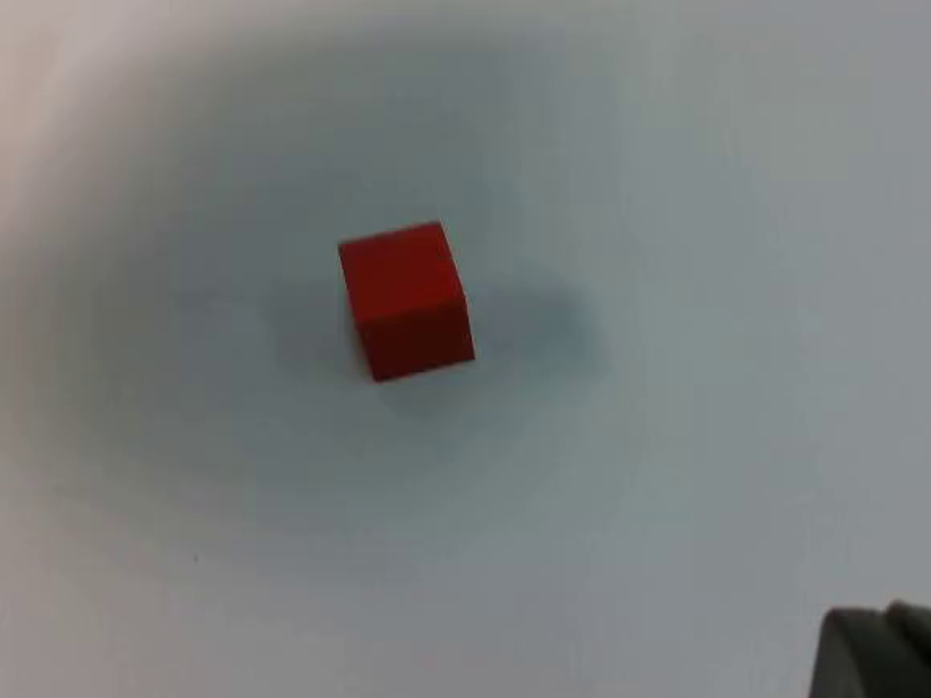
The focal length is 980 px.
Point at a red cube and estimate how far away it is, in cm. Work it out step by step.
Pixel: (408, 304)
Endpoints: (391, 233), (423, 369)
Size in pixels = √((423 - 391)² + (369 - 233)²) = 140 px
Actual size ≈ 6.4 cm
Depth = focal length × actual size / size in pixels = 980 × 6.4 / 140 = 44.8 cm
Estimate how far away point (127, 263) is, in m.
0.519
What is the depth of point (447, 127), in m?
0.565
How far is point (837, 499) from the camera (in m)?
0.416
